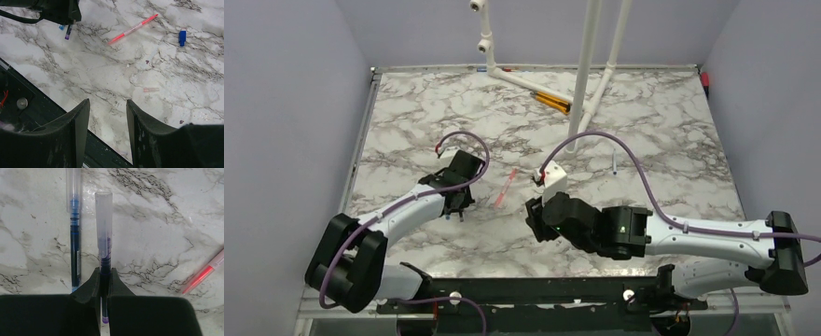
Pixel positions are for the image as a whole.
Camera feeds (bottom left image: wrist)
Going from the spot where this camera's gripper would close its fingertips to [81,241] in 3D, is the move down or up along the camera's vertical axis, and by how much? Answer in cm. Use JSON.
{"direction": "up", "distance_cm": 3.3}

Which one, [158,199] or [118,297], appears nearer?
[118,297]

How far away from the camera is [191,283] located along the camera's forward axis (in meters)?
0.164

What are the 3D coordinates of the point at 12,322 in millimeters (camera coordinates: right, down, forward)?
(-22, 15, 30)

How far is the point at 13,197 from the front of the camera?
0.146 meters

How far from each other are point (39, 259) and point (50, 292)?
47mm

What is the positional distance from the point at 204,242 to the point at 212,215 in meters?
0.030

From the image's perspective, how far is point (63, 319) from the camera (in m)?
0.042

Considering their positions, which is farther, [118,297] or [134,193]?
[134,193]

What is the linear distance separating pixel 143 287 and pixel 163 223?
8.2 centimetres

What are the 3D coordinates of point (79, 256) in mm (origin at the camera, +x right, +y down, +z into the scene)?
(-40, 4, 161)

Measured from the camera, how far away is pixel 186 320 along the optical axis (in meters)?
0.030

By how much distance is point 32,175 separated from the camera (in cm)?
13.9

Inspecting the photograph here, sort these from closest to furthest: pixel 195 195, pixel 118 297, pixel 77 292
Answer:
pixel 118 297 → pixel 77 292 → pixel 195 195

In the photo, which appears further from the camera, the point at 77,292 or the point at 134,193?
the point at 134,193

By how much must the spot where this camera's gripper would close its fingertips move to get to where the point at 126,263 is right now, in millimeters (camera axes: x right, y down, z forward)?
(22, -7, 15)

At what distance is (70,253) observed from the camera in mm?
163

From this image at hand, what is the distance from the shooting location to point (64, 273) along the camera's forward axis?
0.170 metres

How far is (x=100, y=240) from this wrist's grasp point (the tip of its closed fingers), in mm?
35

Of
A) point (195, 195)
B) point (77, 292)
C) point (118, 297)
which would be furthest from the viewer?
point (195, 195)

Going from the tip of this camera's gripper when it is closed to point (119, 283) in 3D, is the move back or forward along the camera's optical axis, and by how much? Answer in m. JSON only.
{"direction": "back", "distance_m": 0.050}

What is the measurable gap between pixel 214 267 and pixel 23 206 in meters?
0.224

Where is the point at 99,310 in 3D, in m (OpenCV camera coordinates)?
(-0.011, 0.048, 0.116)

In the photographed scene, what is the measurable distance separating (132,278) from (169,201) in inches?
3.81

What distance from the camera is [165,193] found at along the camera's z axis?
0.142 m

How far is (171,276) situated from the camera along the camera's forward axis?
16.8 centimetres

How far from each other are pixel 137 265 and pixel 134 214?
2.35 inches
